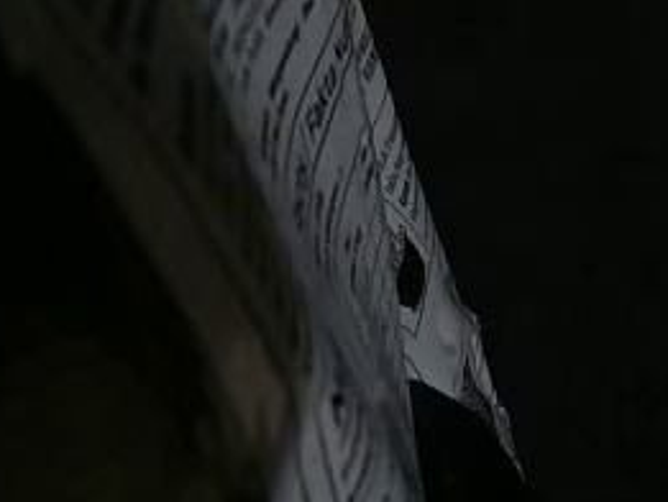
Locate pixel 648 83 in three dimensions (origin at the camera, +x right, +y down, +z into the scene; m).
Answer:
(0.149, -0.080, 0.516)

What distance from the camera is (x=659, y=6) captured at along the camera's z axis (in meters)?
0.523

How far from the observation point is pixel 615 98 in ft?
1.681

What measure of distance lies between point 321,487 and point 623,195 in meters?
0.464

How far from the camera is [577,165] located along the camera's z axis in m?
0.504

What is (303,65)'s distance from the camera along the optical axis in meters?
0.071

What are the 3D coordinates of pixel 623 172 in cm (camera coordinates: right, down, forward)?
(13.4, -3.7, 50.7)

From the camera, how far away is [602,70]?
51.4 centimetres

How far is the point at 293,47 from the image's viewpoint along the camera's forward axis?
2.74 inches

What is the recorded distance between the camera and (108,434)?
5.9 centimetres

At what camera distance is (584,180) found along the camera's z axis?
19.80 inches

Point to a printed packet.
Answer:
[287,236]
